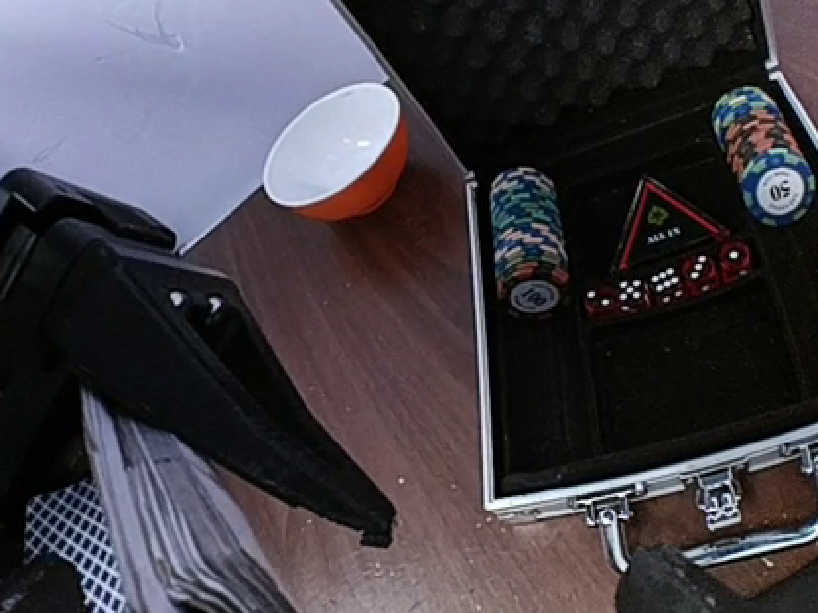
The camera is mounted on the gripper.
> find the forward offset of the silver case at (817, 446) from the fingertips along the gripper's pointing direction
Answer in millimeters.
Approx. 100 mm.
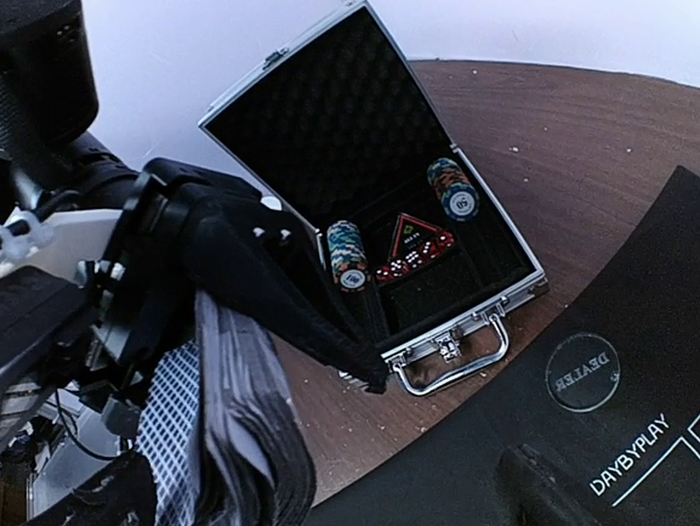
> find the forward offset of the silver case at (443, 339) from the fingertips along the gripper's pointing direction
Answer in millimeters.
Approx. 217 mm.
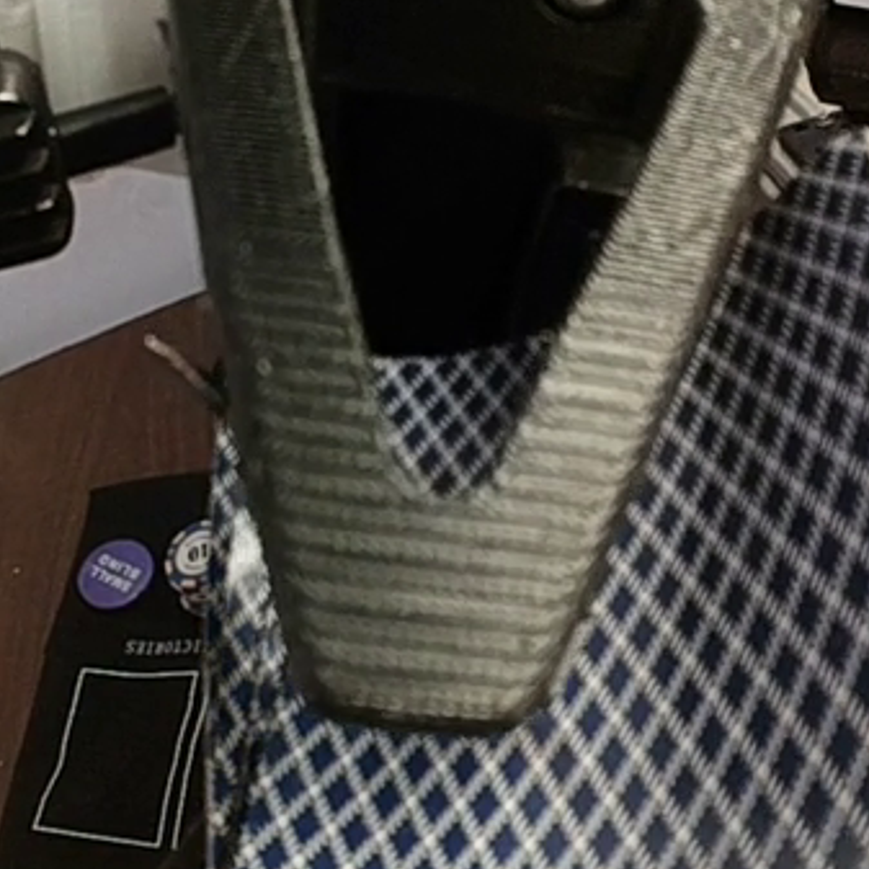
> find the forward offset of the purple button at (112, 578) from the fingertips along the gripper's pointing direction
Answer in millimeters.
Approx. 312 mm.
